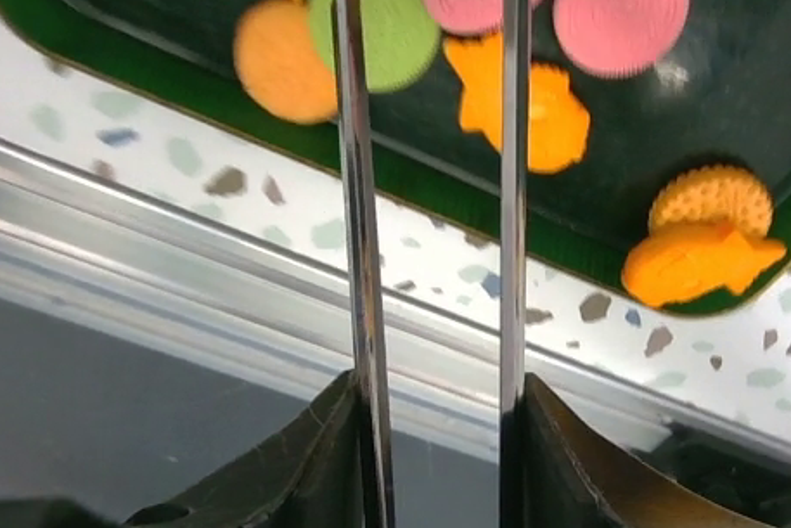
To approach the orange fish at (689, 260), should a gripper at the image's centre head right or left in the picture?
right
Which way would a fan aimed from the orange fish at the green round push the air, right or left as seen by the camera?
left
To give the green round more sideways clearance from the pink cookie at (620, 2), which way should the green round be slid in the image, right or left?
left
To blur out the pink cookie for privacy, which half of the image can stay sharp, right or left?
left
